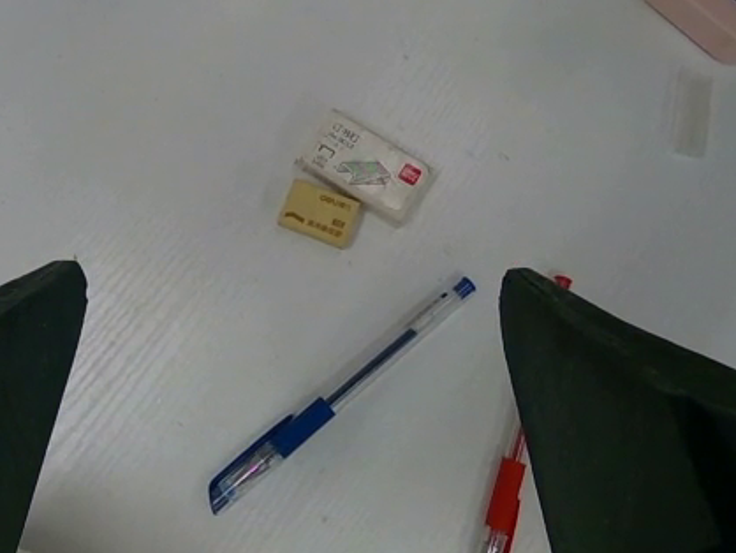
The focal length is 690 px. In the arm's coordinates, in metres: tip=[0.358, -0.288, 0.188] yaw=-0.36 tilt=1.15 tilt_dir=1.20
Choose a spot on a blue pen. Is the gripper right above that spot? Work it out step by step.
Blue pen: pixel (338, 393)
Spot straight below the gripper: (287, 335)
Offset right in the image ≈ 0.023 m
Offset up in the image ≈ -0.024 m
Image right, in the arm's axes = (cos(yaw), sin(yaw)) = (cos(-0.36), sin(-0.36)) = (0.936, -0.352)
Image up, in the arm's axes = (-sin(yaw), cos(yaw)) = (0.352, 0.936)
Move = offset right × image right + offset up × image up = 0.023 × (0.936, -0.352) + (-0.024) × (0.352, 0.936) = (0.013, -0.031) m
Goal = tip + move = (0.358, -0.288) + (0.013, -0.031) = (0.371, -0.319) m
Length of the move = √(0.013² + (-0.031)²) = 0.034 m
Lined up (within 0.02 m)? 0.034 ≥ 0.02, so no
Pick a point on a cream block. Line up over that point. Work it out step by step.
Cream block: pixel (321, 212)
Spot straight below the gripper: (287, 335)
Offset right in the image ≈ 0.014 m
Offset up in the image ≈ 0.053 m
Image right, in the arm's axes = (cos(yaw), sin(yaw)) = (cos(-0.36), sin(-0.36)) = (0.936, -0.352)
Image up, in the arm's axes = (-sin(yaw), cos(yaw)) = (0.352, 0.936)
Move = offset right × image right + offset up × image up = 0.014 × (0.936, -0.352) + 0.053 × (0.352, 0.936) = (0.032, 0.045) m
Goal = tip + move = (0.358, -0.288) + (0.032, 0.045) = (0.390, -0.243) m
Length of the move = √(0.032² + 0.045²) = 0.055 m
Lined up to begin with (within 0.02 m)? 0.055 ≥ 0.02, so no
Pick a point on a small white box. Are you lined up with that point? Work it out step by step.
Small white box: pixel (365, 168)
Spot straight below the gripper: (287, 335)
Offset right in the image ≈ 0.034 m
Offset up in the image ≈ 0.072 m
Image right, in the arm's axes = (cos(yaw), sin(yaw)) = (cos(-0.36), sin(-0.36)) = (0.936, -0.352)
Image up, in the arm's axes = (-sin(yaw), cos(yaw)) = (0.352, 0.936)
Move = offset right × image right + offset up × image up = 0.034 × (0.936, -0.352) + 0.072 × (0.352, 0.936) = (0.057, 0.055) m
Goal = tip + move = (0.358, -0.288) + (0.057, 0.055) = (0.415, -0.233) m
Length of the move = √(0.057² + 0.055²) = 0.079 m
Lined up (within 0.02 m)? 0.079 ≥ 0.02, so no
